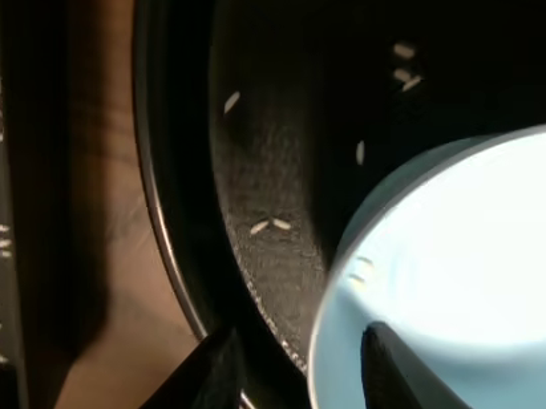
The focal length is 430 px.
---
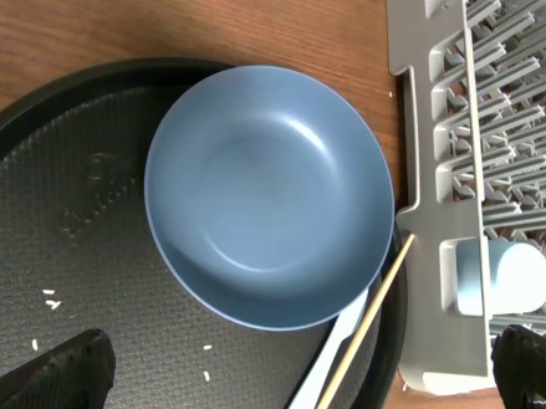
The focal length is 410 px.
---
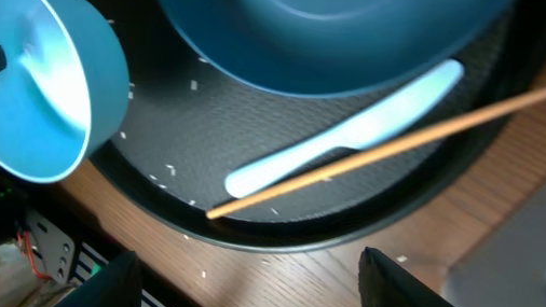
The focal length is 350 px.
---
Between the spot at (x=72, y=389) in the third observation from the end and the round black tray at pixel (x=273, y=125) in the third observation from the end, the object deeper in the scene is the spot at (x=72, y=389) in the third observation from the end.
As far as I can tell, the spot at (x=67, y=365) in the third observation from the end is 16.2 cm from the camera.
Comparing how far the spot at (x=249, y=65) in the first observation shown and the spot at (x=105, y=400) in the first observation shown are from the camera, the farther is the spot at (x=105, y=400) in the first observation shown.
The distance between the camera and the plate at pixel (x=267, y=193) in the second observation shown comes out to 35.0 cm.
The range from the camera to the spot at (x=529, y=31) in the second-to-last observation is 48.5 cm.
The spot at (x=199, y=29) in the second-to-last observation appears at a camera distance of 35.9 cm.
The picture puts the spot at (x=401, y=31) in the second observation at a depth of 42.4 cm.
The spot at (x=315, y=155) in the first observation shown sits 13.7 cm from the camera.
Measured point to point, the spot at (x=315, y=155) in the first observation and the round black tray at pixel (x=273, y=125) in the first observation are 1.7 cm apart.
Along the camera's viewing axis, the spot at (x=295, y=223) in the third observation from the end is 14.5 cm out.
